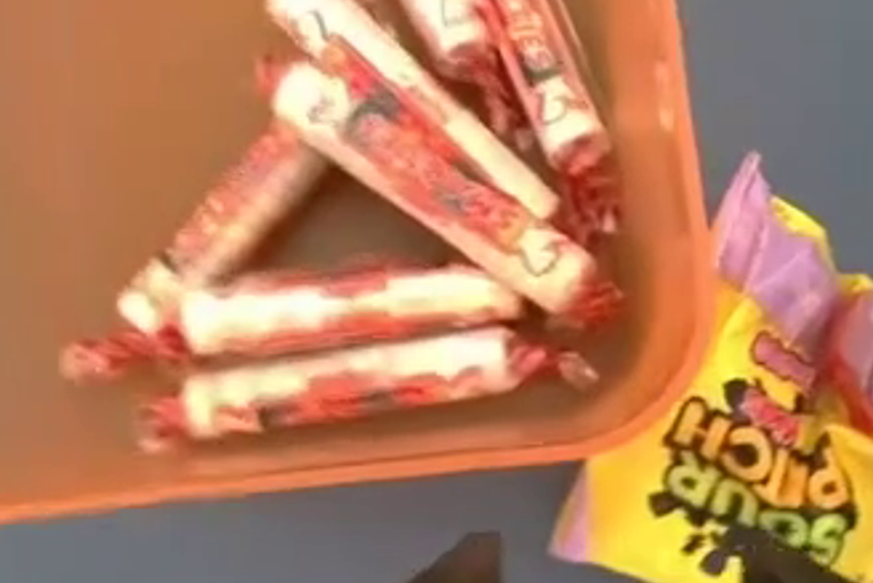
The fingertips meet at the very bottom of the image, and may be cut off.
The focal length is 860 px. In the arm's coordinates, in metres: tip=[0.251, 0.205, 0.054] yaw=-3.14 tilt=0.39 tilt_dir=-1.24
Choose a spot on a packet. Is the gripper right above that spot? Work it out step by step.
Packet: pixel (783, 453)
Where the gripper would land: (641, 524)
Error right in the picture ≈ 0.024 m
Error up in the picture ≈ 0.012 m
Picture right, in the arm's axes = (cos(yaw), sin(yaw)) = (cos(-3.14), sin(-3.14)) = (-1.000, -0.002)
Picture up, in the arm's axes = (-sin(yaw), cos(yaw)) = (0.002, -1.000)
Move = error right × picture right + error up × picture up = 0.024 × (-1.000, -0.002) + 0.012 × (0.002, -1.000) = (-0.024, -0.012) m
New position = tip + move = (0.251, 0.205) + (-0.024, -0.012) = (0.227, 0.193) m
Length of the move = √((-0.024)² + (-0.012)²) = 0.027 m
Lined up (within 0.02 m)? 0.027 ≥ 0.02, so no
